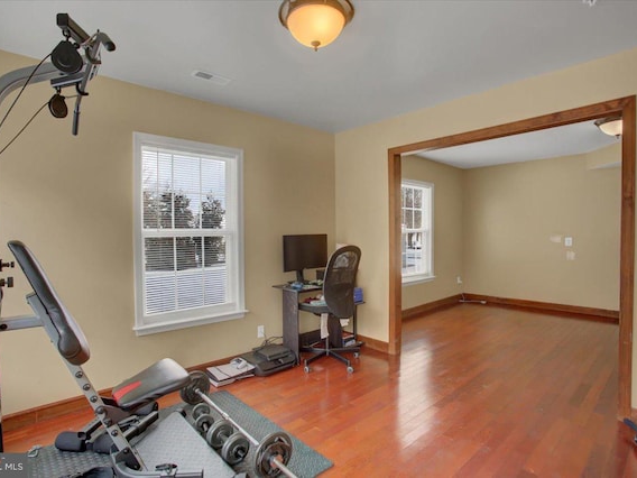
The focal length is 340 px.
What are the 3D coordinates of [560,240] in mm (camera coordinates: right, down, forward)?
(4122, 28, 5986)

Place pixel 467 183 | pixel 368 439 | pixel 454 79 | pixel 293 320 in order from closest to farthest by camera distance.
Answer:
1. pixel 368 439
2. pixel 454 79
3. pixel 293 320
4. pixel 467 183

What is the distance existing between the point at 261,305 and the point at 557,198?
5.40 metres

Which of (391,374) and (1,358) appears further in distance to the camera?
(391,374)

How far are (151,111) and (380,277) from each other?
293 cm

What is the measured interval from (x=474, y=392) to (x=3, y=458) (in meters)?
3.13

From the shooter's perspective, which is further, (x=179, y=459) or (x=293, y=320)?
(x=293, y=320)

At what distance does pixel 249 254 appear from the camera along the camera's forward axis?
369 cm

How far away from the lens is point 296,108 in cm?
359

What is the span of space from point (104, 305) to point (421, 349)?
3.34 m

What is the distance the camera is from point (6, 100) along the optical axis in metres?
2.41

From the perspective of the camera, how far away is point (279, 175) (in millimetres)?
3954

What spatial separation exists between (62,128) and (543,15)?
336 centimetres

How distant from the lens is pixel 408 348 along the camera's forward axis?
4.16 meters

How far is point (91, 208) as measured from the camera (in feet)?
8.87

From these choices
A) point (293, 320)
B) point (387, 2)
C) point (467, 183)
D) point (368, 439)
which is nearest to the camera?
point (387, 2)

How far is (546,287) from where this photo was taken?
6.12 meters

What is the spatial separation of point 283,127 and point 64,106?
2.59m

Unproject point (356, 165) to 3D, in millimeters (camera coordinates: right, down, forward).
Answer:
(468, -926, 4343)

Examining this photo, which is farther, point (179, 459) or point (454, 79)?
point (454, 79)

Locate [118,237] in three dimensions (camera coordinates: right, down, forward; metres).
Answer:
(-1.68, -0.01, 2.83)

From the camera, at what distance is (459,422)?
8.20 ft

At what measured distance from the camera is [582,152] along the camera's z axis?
5.62 m
